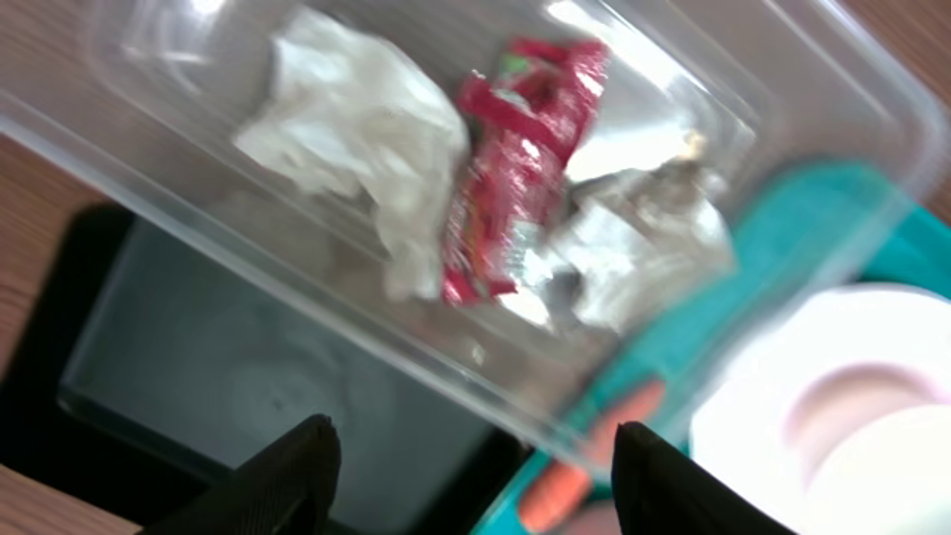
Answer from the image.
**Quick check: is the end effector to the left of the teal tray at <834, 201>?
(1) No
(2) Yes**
2

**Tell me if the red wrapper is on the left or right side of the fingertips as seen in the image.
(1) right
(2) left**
1

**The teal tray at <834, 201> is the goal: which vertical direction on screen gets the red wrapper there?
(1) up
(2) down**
2

